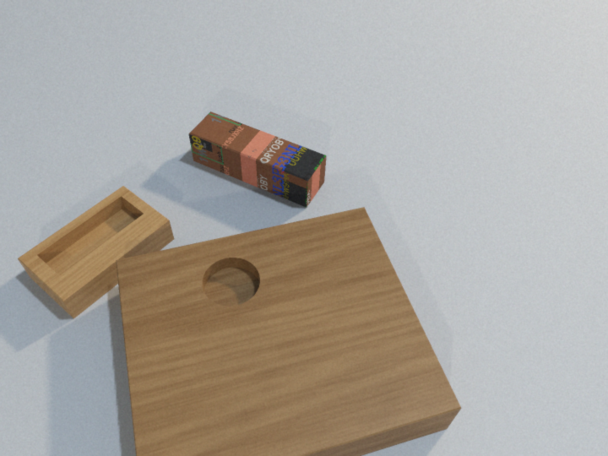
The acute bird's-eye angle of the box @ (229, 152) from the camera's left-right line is 28°.
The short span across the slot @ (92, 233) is 2 centimetres.
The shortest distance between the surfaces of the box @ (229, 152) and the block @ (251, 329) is 3 centimetres.
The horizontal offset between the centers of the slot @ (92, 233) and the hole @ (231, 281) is 9 centimetres.
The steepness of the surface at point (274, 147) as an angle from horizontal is 0°.
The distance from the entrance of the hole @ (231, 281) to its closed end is 1 centimetre.
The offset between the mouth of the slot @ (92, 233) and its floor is 1 centimetre.
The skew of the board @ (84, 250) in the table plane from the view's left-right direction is 50°.
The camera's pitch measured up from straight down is 39°.
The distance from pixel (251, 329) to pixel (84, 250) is 11 centimetres.
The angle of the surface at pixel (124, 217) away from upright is 90°.
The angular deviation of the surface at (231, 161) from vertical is 0°.
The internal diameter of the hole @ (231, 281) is 3 centimetres.
